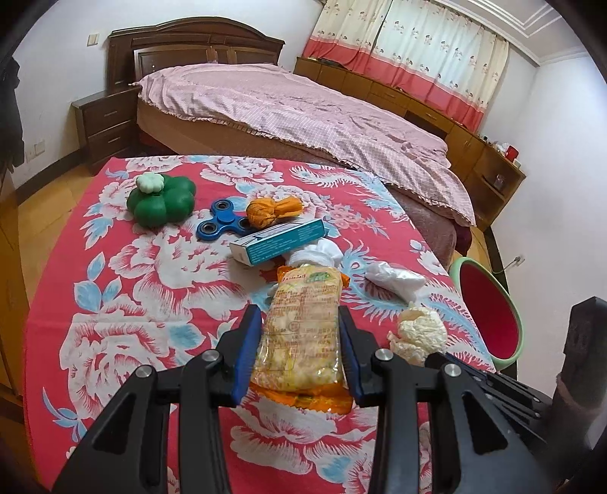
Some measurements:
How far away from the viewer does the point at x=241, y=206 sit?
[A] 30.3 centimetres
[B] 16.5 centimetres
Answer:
A
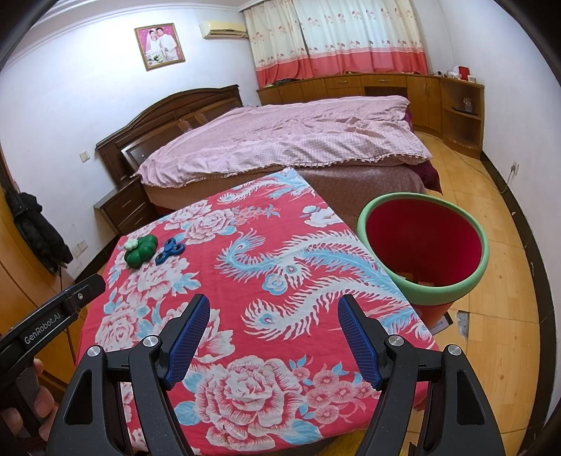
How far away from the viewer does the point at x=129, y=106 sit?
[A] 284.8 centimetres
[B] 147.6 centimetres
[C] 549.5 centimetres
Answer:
B
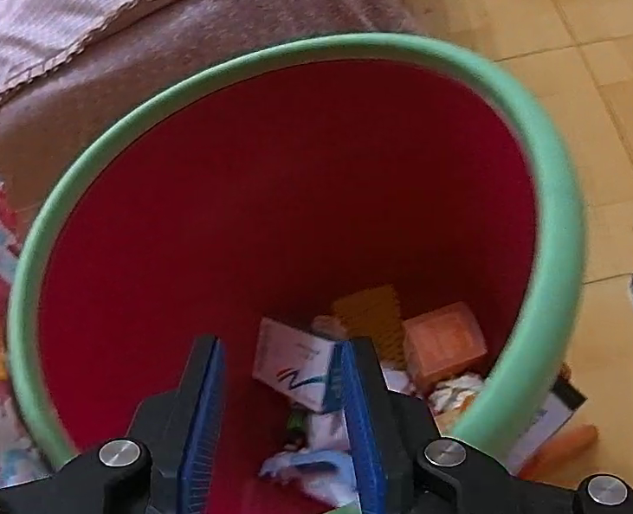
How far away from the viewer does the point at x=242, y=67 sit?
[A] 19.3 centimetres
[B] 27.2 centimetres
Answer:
B
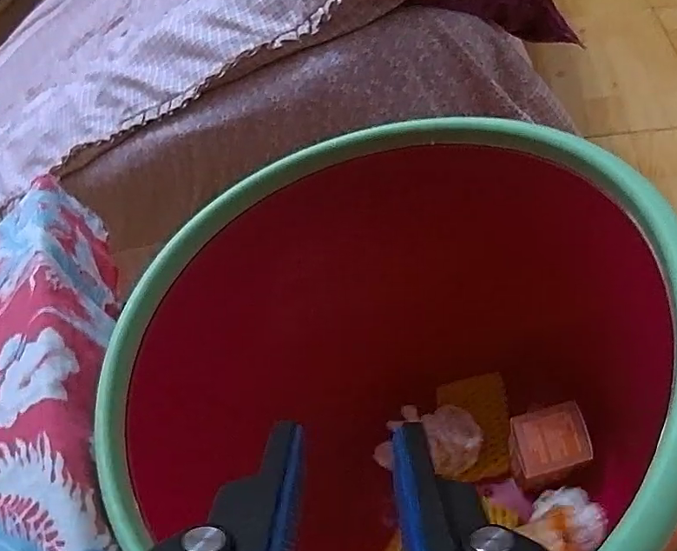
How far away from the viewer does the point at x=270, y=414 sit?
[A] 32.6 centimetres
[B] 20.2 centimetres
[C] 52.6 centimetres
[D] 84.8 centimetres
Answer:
A
